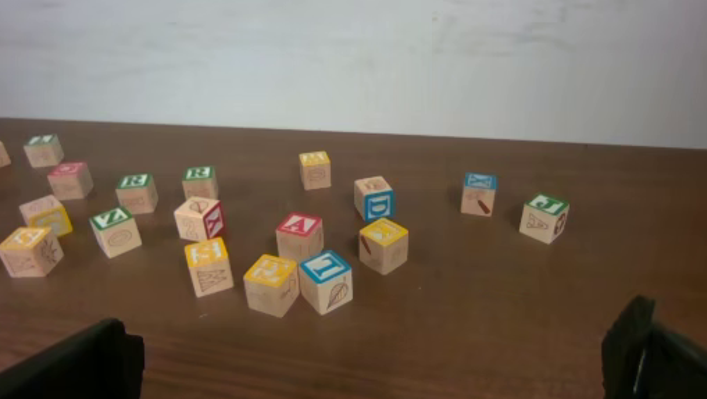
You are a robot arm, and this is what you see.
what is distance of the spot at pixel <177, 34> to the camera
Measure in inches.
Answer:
24.0 in
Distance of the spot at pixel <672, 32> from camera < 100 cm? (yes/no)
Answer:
yes
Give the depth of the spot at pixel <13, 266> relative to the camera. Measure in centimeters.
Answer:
37.9 cm
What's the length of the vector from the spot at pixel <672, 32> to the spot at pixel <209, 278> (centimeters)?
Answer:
57.9 cm
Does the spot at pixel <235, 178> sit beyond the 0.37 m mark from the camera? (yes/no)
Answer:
yes
